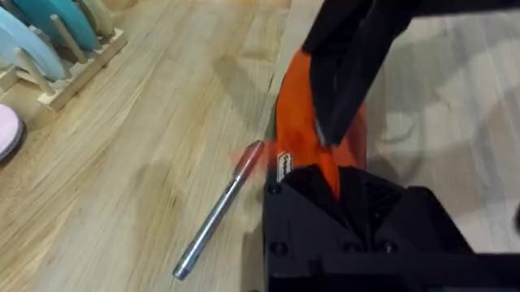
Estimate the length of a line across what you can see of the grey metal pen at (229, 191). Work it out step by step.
Actual span ~ 14.0 cm
Edges: (177, 277), (260, 141)
Span in pixels = sqrt((260 - 177)**2 + (277 - 141)**2) = 159 px
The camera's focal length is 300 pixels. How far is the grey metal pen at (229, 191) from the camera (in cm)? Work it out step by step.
Depth = focal length * actual span / span in pixels = 300 * 14.0 / 159 = 26.4 cm
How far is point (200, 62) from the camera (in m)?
0.36
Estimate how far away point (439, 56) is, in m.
0.39
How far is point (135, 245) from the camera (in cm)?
24.3
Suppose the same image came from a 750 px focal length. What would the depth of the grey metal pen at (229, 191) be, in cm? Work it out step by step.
Depth = focal length * actual span / span in pixels = 750 * 14.0 / 159 = 66.0 cm
